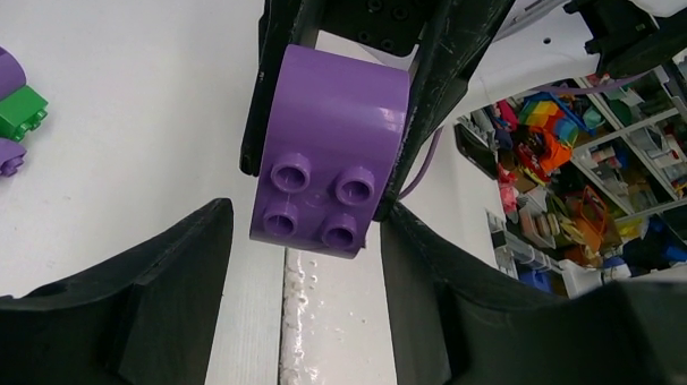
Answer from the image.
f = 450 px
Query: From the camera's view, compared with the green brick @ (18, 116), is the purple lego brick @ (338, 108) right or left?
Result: right
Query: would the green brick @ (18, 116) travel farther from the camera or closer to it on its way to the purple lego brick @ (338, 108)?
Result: closer
